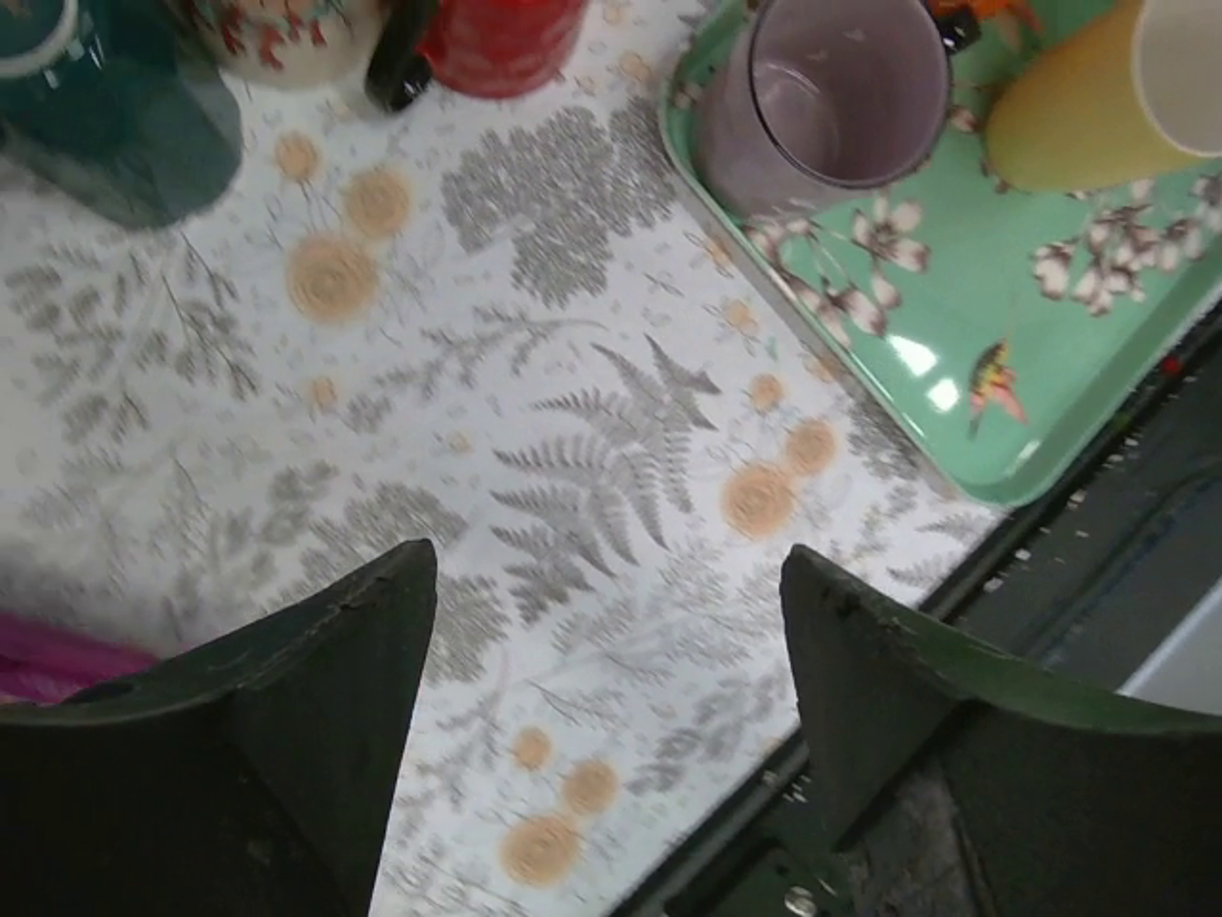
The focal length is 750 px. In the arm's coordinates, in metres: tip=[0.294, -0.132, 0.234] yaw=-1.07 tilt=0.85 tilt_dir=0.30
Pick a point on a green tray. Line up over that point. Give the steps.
Green tray: pixel (951, 287)
Where the gripper would land: (509, 486)
Offset right in the picture ≈ 0.240 m
Offset up in the picture ≈ 0.109 m
Picture right, in the arm's axes = (cos(yaw), sin(yaw)) = (cos(-1.07), sin(-1.07)) = (0.480, -0.877)
Picture up, in the arm's axes = (-sin(yaw), cos(yaw)) = (0.877, 0.480)
Move = offset right · picture right + offset up · picture up = 0.240 · (0.480, -0.877) + 0.109 · (0.877, 0.480) = (0.211, -0.158) m
Goal = tip + move = (0.294, -0.132) + (0.211, -0.158) = (0.505, -0.290) m
Distance to move = √(0.211² + (-0.158)²) = 0.264 m
Lined up already (within 0.02 m)? 0.264 ≥ 0.02, so no
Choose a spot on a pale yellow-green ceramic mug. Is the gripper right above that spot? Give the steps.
Pale yellow-green ceramic mug: pixel (1117, 106)
Where the gripper would land: (509, 486)
Offset right in the picture ≈ 0.247 m
Offset up in the picture ≈ 0.169 m
Picture right, in the arm's axes = (cos(yaw), sin(yaw)) = (cos(-1.07), sin(-1.07)) = (0.480, -0.877)
Picture up, in the arm's axes = (-sin(yaw), cos(yaw)) = (0.877, 0.480)
Move = offset right · picture right + offset up · picture up = 0.247 · (0.480, -0.877) + 0.169 · (0.877, 0.480) = (0.267, -0.135) m
Goal = tip + move = (0.294, -0.132) + (0.267, -0.135) = (0.561, -0.267) m
Distance to move = √(0.267² + (-0.135)²) = 0.299 m
Lined up (within 0.02 m)? 0.299 ≥ 0.02, so no
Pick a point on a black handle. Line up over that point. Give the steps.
Black handle: pixel (396, 77)
Where the gripper would land: (509, 486)
Offset right in the picture ≈ -0.051 m
Offset up in the picture ≈ 0.167 m
Picture right, in the arm's axes = (cos(yaw), sin(yaw)) = (cos(-1.07), sin(-1.07)) = (0.480, -0.877)
Picture up, in the arm's axes = (-sin(yaw), cos(yaw)) = (0.877, 0.480)
Move = offset right · picture right + offset up · picture up = -0.051 · (0.480, -0.877) + 0.167 · (0.877, 0.480) = (0.122, 0.125) m
Goal = tip + move = (0.294, -0.132) + (0.122, 0.125) = (0.416, -0.007) m
Distance to move = √(0.122² + 0.125²) = 0.175 m
Lined up already (within 0.02 m)? 0.175 ≥ 0.02, so no
